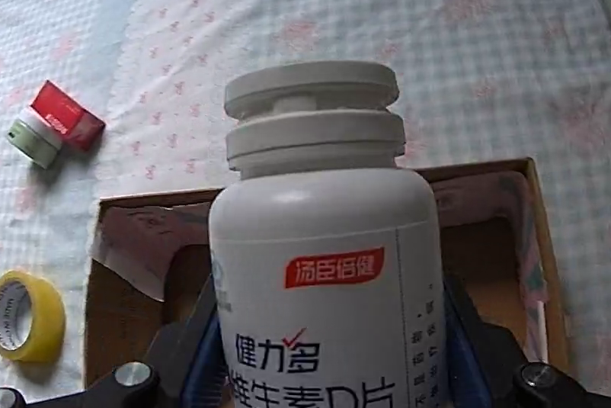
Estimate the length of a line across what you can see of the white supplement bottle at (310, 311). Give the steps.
Real span ≈ 4.5 cm
Opposite edges: (219, 320), (445, 300)
Apparent span = √((445 - 219)² + (320 - 300)²) = 227 px
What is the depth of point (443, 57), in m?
0.413
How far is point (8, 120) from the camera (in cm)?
53.8
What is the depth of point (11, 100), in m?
0.553
